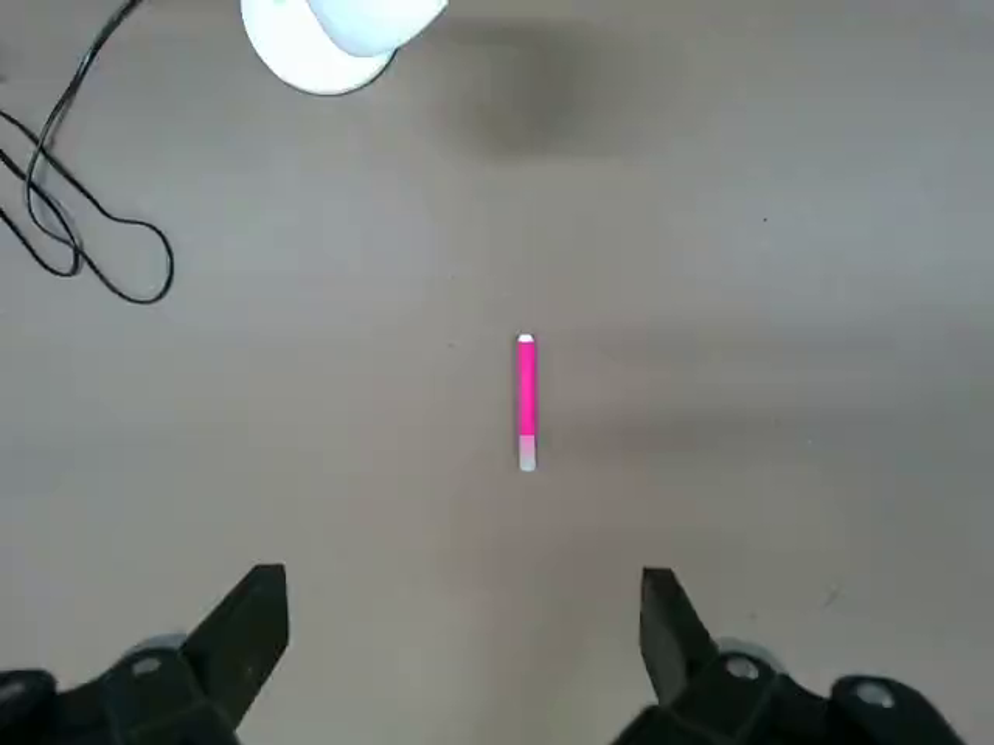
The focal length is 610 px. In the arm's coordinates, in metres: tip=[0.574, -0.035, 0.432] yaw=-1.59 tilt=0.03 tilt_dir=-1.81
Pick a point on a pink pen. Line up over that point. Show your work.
Pink pen: pixel (525, 401)
Spot straight below the gripper: (485, 374)
Gap right in the picture: about 0.038 m
Gap up in the picture: about -0.025 m
Picture right, in the arm's axes = (cos(yaw), sin(yaw)) = (cos(-1.59), sin(-1.59)) = (-0.019, -1.000)
Picture up, in the arm's axes = (-sin(yaw), cos(yaw)) = (1.000, -0.019)
Move = gap right * picture right + gap up * picture up = 0.038 * (-0.019, -1.000) + (-0.025) * (1.000, -0.019) = (-0.026, -0.038) m
Goal = tip + move = (0.574, -0.035) + (-0.026, -0.038) = (0.548, -0.073) m
Length of the move = sqrt((-0.026)^2 + (-0.038)^2) = 0.046 m
Already lined up (within 0.02 m)? 0.046 >= 0.02, so no
